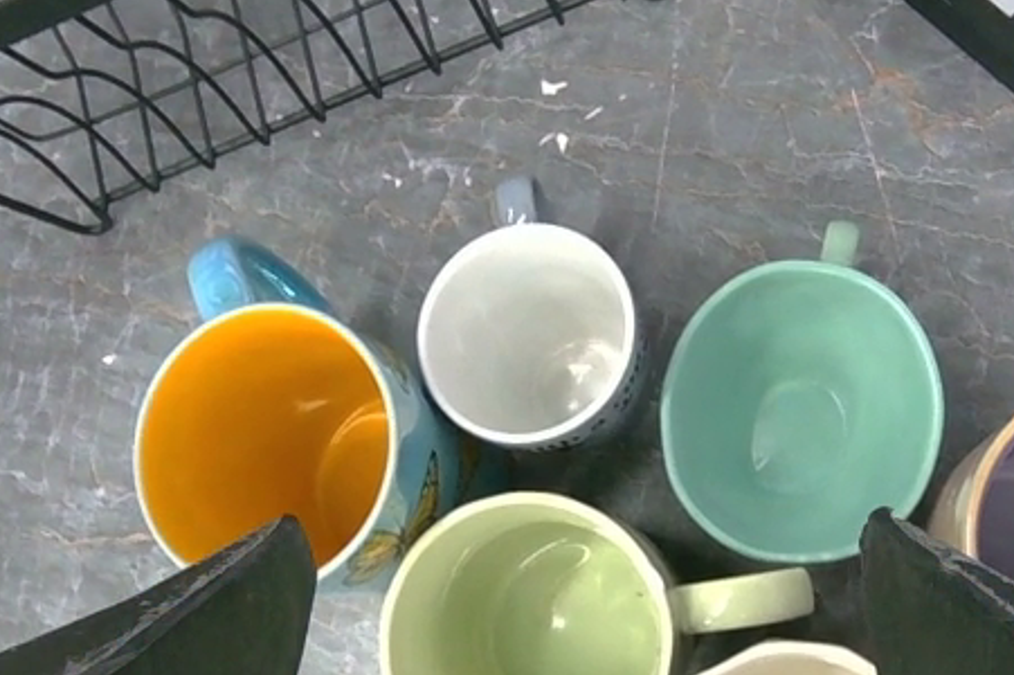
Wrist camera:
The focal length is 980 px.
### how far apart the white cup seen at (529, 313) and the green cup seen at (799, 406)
10.7 cm

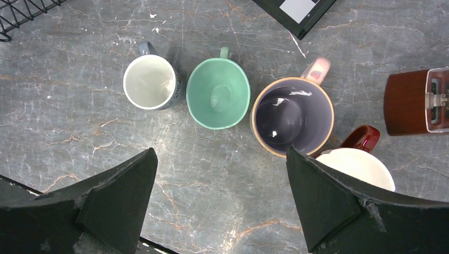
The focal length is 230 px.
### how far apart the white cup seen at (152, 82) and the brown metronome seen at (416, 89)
35.3 cm

